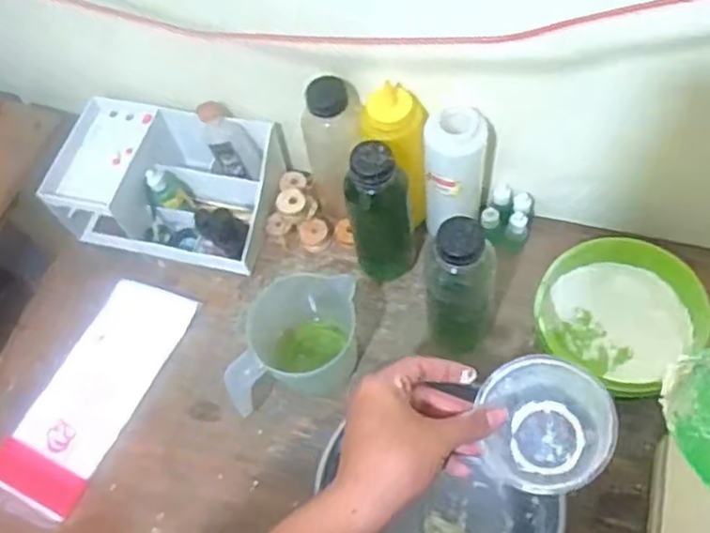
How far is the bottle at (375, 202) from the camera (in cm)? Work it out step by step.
Edges: (369, 140), (386, 281)
Physical span ≈ 14.2 cm
Span in pixels = √((386 - 369)² + (281 - 140)²) = 142 px
Focal length ≈ 710 px
Depth = focal length · physical span / span in pixels = 710 · 14.2 / 142 = 71.0 cm
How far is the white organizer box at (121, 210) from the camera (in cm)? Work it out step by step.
Edges: (53, 161), (272, 204)
Physical span ≈ 25.8 cm
Span in pixels = √((272 - 53)² + (204 - 161)²) = 223 px
Depth = focal length · physical span / span in pixels = 710 · 25.8 / 223 = 82.1 cm
